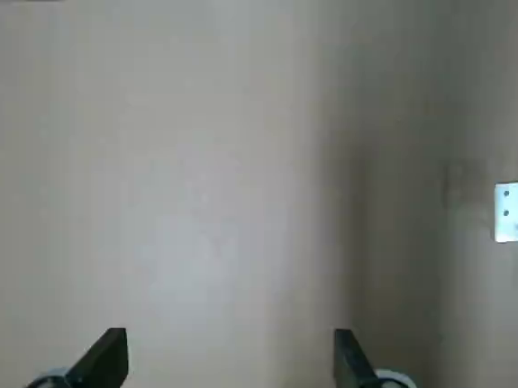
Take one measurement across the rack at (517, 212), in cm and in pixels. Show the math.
Physical size ≈ 10.2 cm
Opposite edges: (515, 182), (515, 241)
Apparent size = 241 − 182 = 59 px
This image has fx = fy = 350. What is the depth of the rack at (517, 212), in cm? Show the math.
Depth = focal length × physical size ÷ apparent size = 350 × 10.2 ÷ 59 = 60.5 cm
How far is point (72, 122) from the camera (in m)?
0.595
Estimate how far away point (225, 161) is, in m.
0.594
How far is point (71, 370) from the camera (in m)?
0.107
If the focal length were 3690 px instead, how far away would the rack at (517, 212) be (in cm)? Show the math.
Depth = focal length × physical size ÷ apparent size = 3690 × 10.2 ÷ 59 = 637.9 cm
